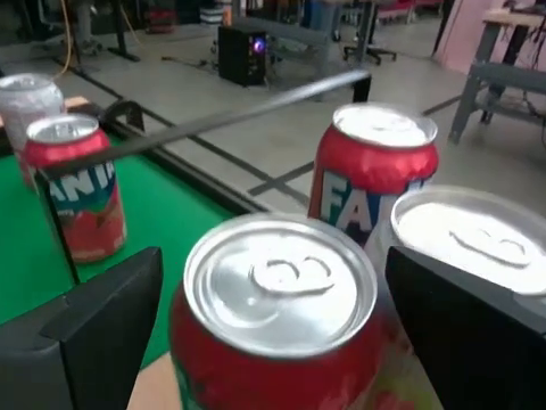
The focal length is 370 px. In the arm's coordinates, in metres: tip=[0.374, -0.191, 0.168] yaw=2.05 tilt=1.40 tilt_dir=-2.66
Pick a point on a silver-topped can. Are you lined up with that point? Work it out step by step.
Silver-topped can: pixel (484, 256)
Going straight down, the gripper lands at: (284, 264)
Error right in the image ~ 0.061 m
Error up in the image ~ 0.002 m
Image right, in the arm's axes = (cos(yaw), sin(yaw)) = (cos(2.05), sin(2.05)) = (-0.461, 0.887)
Image up, in the arm's axes = (-sin(yaw), cos(yaw)) = (-0.887, -0.461)
Move = error right * image right + error up * image up = 0.061 * (-0.461, 0.887) + 0.002 * (-0.887, -0.461) = (-0.030, 0.053) m
Goal = tip + move = (0.374, -0.191) + (-0.030, 0.053) = (0.344, -0.138) m
Distance to move = sqrt((-0.030)**2 + 0.053**2) = 0.061 m
Lined up (within 0.02 m)? 0.061 >= 0.02, so no
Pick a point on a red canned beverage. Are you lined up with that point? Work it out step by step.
Red canned beverage: pixel (278, 313)
Going straight down, the gripper lands at: (284, 264)
Error right in the image ~ -0.003 m
Error up in the image ~ -0.022 m
Image right, in the arm's axes = (cos(yaw), sin(yaw)) = (cos(2.05), sin(2.05)) = (-0.461, 0.887)
Image up, in the arm's axes = (-sin(yaw), cos(yaw)) = (-0.887, -0.461)
Move = error right * image right + error up * image up = -0.003 * (-0.461, 0.887) + (-0.022) * (-0.887, -0.461) = (0.021, 0.007) m
Goal = tip + move = (0.374, -0.191) + (0.021, 0.007) = (0.395, -0.184) m
Distance to move = sqrt(0.021**2 + 0.007**2) = 0.022 m
Lined up (within 0.02 m)? 0.022 >= 0.02, so no
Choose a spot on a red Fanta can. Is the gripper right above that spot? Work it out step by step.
Red Fanta can: pixel (370, 171)
Going straight down, the gripper lands at: (284, 264)
Error right in the image ~ 0.050 m
Error up in the image ~ 0.079 m
Image right, in the arm's axes = (cos(yaw), sin(yaw)) = (cos(2.05), sin(2.05)) = (-0.461, 0.887)
Image up, in the arm's axes = (-sin(yaw), cos(yaw)) = (-0.887, -0.461)
Move = error right * image right + error up * image up = 0.050 * (-0.461, 0.887) + 0.079 * (-0.887, -0.461) = (-0.093, 0.008) m
Goal = tip + move = (0.374, -0.191) + (-0.093, 0.008) = (0.281, -0.183) m
Distance to move = sqrt((-0.093)**2 + 0.008**2) = 0.093 m
Lined up (within 0.02 m)? 0.093 >= 0.02, so no
